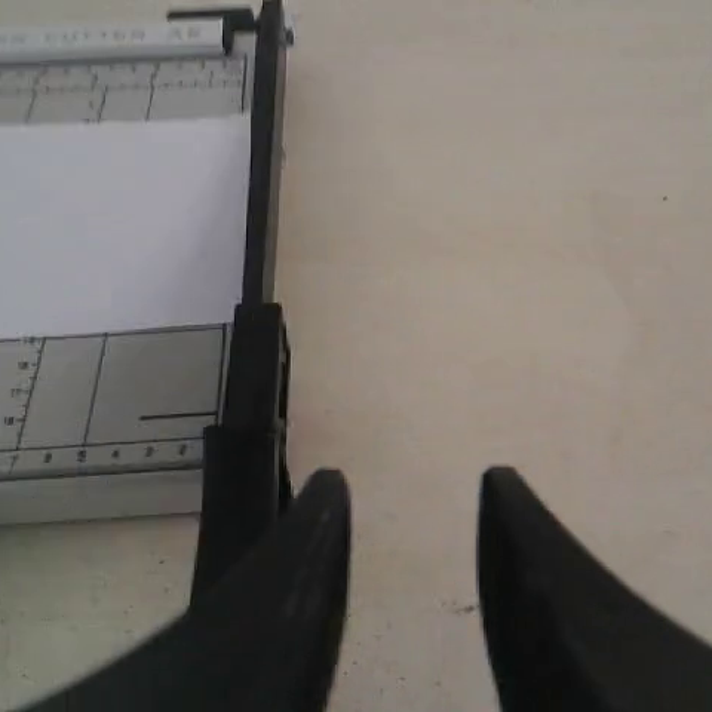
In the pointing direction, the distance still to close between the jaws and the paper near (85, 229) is 0.163 metres.
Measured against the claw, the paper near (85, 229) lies left.
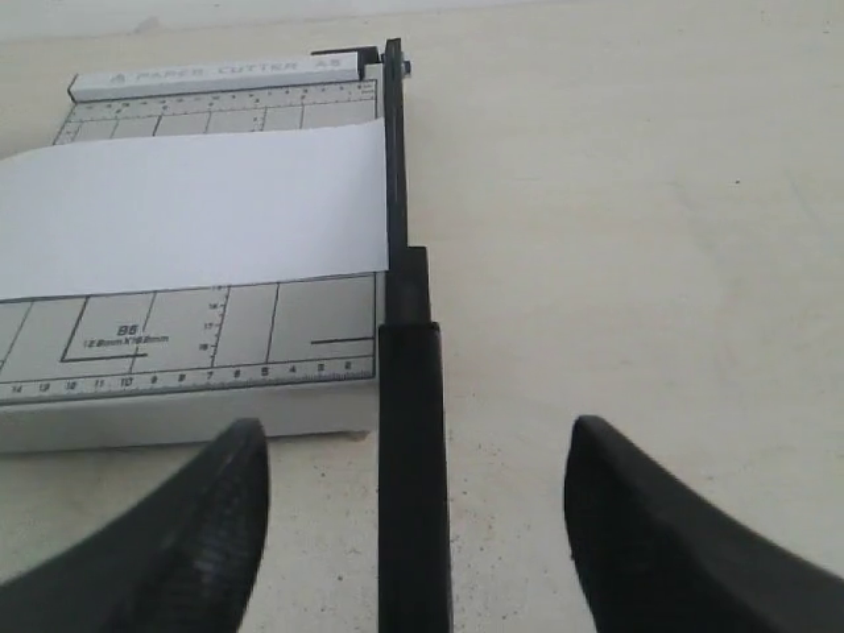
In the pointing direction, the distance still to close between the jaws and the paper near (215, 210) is 0.181 metres.
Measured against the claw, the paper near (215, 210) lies left.
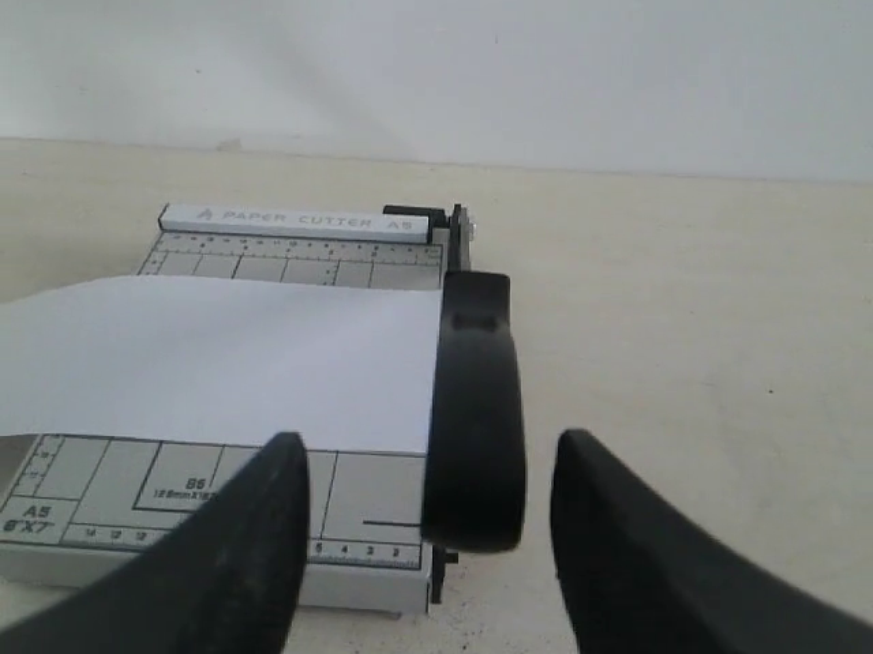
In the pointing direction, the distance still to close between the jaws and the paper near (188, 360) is 0.190 metres.
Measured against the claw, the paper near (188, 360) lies left.
